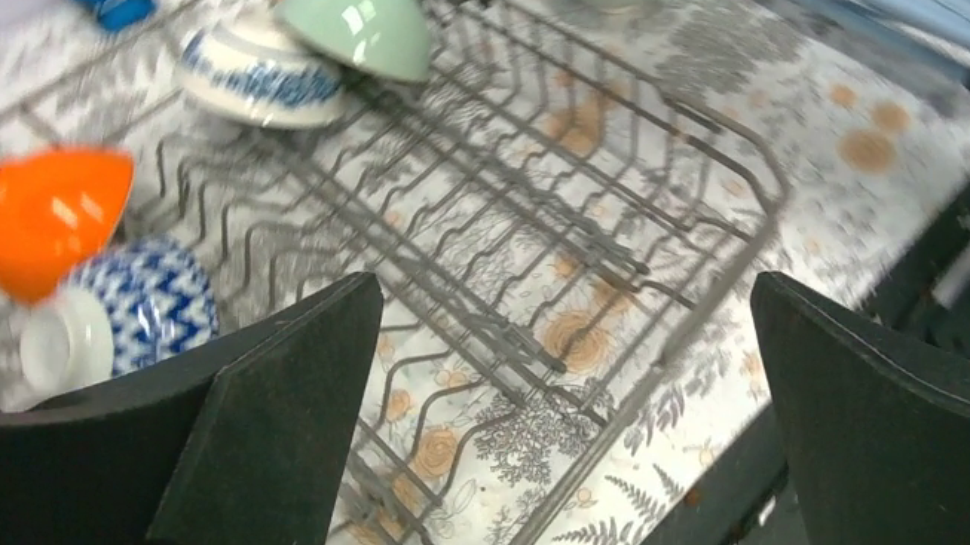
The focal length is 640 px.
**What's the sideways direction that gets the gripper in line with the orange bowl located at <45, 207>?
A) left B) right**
A)

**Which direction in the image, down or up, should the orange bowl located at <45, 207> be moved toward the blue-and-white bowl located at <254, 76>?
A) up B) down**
A)

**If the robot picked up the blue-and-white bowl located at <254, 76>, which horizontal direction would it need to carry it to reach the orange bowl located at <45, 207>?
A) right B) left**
B)

